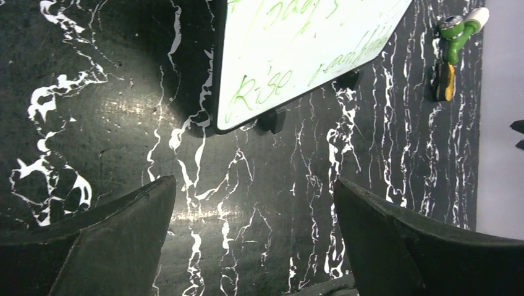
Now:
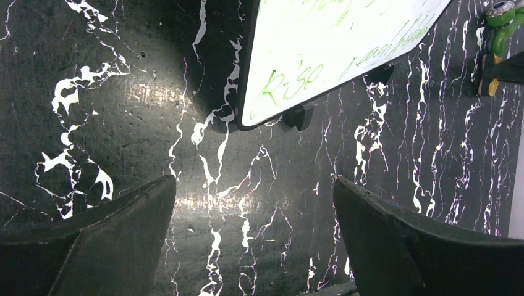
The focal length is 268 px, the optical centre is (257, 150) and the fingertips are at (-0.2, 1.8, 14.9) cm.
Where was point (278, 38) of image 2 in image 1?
[246, 45]
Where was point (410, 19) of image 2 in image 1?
[369, 29]
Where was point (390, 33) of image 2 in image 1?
[352, 42]
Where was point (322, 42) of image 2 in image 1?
[289, 49]
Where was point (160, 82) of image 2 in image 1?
[137, 89]
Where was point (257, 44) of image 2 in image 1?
[227, 50]
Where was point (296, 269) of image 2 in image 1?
[277, 269]
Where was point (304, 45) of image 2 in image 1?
[272, 52]
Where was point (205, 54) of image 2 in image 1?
[180, 63]
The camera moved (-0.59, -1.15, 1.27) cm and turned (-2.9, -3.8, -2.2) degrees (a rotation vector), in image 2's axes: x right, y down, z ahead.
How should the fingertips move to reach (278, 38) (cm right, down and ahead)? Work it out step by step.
In image 1: (246, 45)
Lens distortion: small
With the camera's turn undone = (246, 45) rotated by (2.9, 3.8, 2.2) degrees = (268, 29)
Shift in x = 268 − 278 = -10 px
Pixels from centre = 268 − 257 = 11 px
Depth = (focal length × move right − pixels from centre × move ahead) ÷ shift = (268 × (-0.59) − 11 × 1.27) ÷ (-10) = (-158.12 − 13.97) ÷ (-10) = -172.09 ÷ (-10) = 17.2 cm
Right of the camera = (x − centre x) × depth ÷ focal length = (278 − 257) × 17.2 ÷ 268 = 1.3 cm
Down from the camera = (y − centre y) × depth ÷ focal length = (38 − 150) × 17.2 ÷ 268 = -7.2 cm
Offset = (right, down, depth) − fingertips = (1.3, -7.2, 17.2) − (-0.2, 1.8, 14.9) = (1.5, -9.0, 2.3) cm
Would the fingertips close on that exact spot? no
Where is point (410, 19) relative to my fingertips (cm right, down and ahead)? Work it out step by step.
In image 1: (369, 29)
Lens distortion: small, but there's too little parallax to triangulate reliably
Estimated depth ≈ 27.9 cm
Right of the camera ≈ 16.2 cm
Down from the camera ≈ -13.9 cm
Offset = (right, down, depth) − fingertips = (16.2, -13.9, 27.9) − (-0.2, 1.8, 14.9) = (16.4, -15.7, 13.0) cm
Would the fingertips close on that exact spot? no
